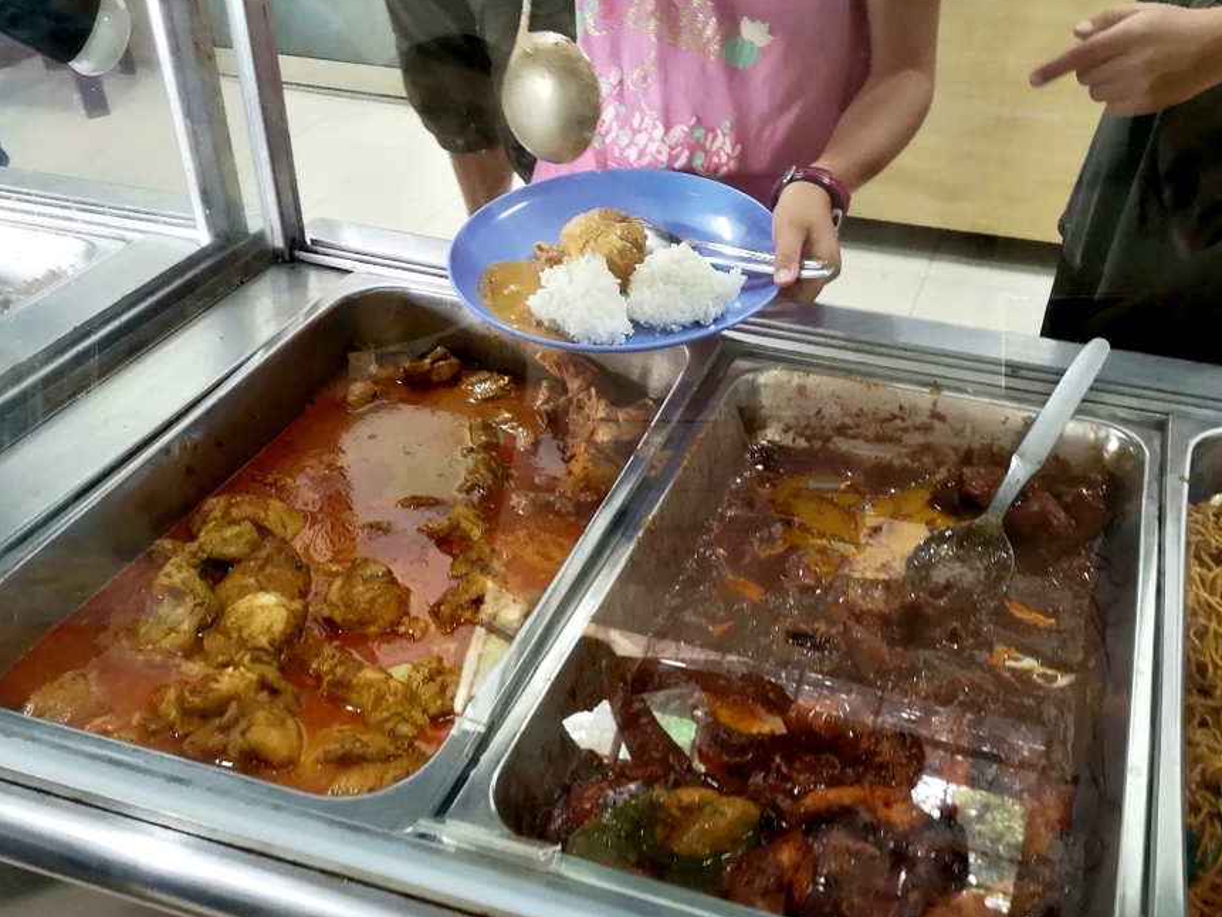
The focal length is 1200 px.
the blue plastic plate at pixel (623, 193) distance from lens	0.896 m
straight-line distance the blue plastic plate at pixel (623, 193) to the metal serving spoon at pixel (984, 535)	0.366 m
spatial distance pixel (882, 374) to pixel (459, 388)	0.351 m
